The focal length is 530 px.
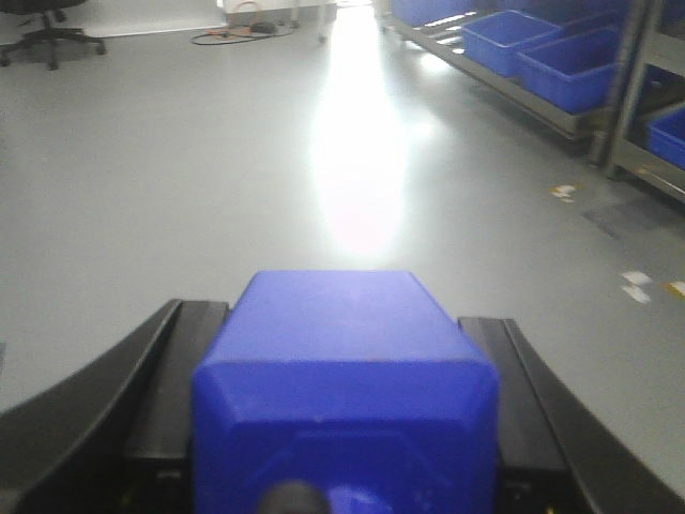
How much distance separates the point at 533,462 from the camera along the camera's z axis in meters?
0.076

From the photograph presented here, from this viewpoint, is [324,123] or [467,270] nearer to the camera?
[467,270]

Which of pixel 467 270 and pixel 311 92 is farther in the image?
pixel 311 92

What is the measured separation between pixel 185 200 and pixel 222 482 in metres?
2.016

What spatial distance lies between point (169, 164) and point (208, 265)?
73.4cm

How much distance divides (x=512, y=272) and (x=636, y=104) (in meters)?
0.838

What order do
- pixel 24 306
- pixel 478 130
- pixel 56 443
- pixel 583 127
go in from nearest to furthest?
pixel 56 443
pixel 24 306
pixel 583 127
pixel 478 130

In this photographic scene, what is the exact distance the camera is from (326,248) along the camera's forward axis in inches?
69.66

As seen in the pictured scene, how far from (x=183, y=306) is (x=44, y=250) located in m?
1.866

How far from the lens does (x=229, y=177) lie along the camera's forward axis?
2.162 m

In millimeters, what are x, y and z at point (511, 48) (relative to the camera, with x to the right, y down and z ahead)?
(777, -797, 2314)

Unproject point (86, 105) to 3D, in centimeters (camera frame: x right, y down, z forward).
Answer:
(-126.6, -65.6, 275.4)

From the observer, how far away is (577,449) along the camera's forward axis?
7.7 centimetres

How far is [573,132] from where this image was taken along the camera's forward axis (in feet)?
6.867

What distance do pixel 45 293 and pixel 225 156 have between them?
3.191 ft

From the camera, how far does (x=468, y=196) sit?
79.98 inches

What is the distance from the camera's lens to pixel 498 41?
8.567 ft

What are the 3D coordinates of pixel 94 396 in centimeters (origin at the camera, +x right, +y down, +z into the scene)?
(-3.5, 2.5, 8.0)

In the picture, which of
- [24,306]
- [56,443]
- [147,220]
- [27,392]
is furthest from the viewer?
[147,220]

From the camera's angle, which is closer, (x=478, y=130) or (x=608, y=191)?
(x=608, y=191)

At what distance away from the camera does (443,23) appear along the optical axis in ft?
10.142

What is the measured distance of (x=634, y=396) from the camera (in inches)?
50.56

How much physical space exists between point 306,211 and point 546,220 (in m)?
0.857
